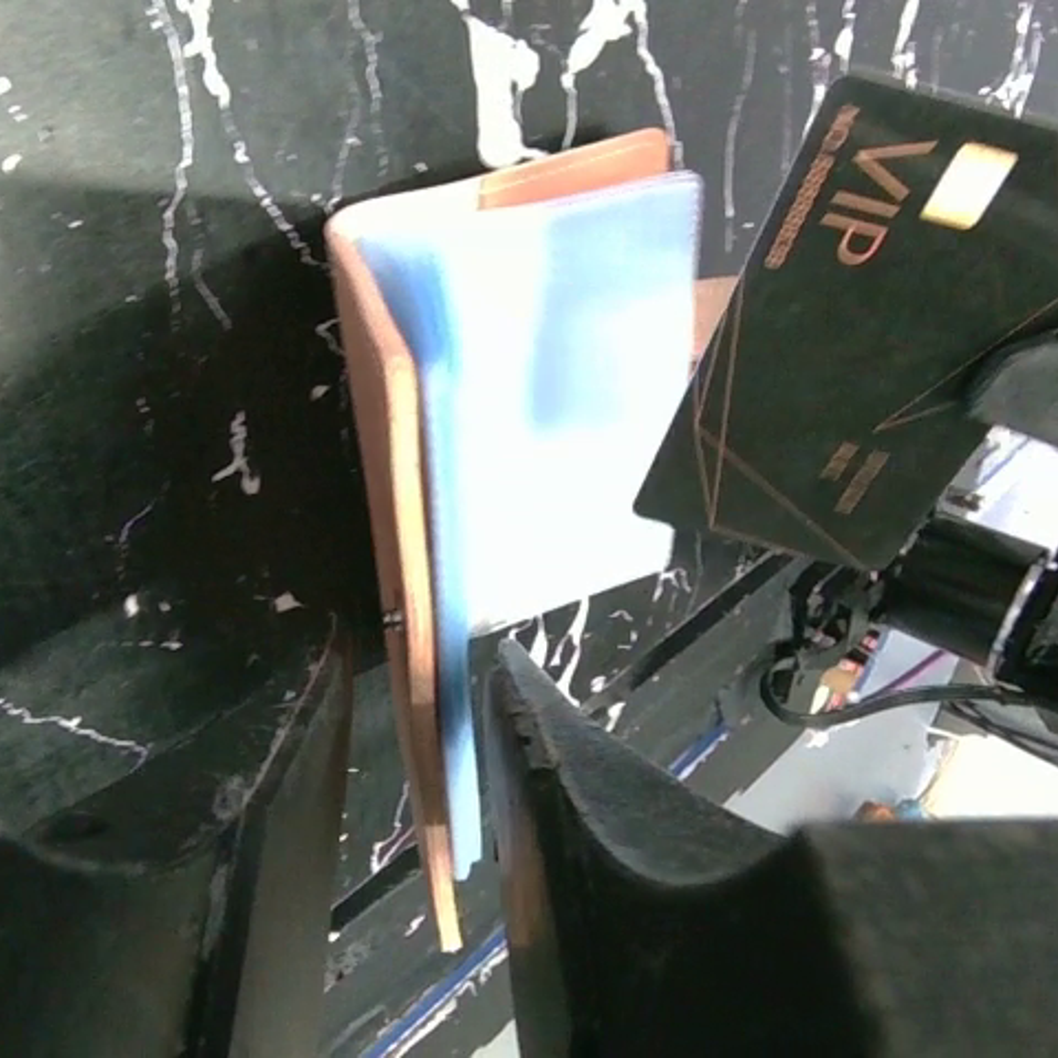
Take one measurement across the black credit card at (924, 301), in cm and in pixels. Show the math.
True size ≈ 8.3 cm
Opposite edges: (806, 554), (1011, 115)
Apparent size = sqrt((1011 - 806)^2 + (554 - 115)^2) = 485 px
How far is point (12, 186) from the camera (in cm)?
12.4
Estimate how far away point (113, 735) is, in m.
0.171
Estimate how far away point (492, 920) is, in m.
0.314
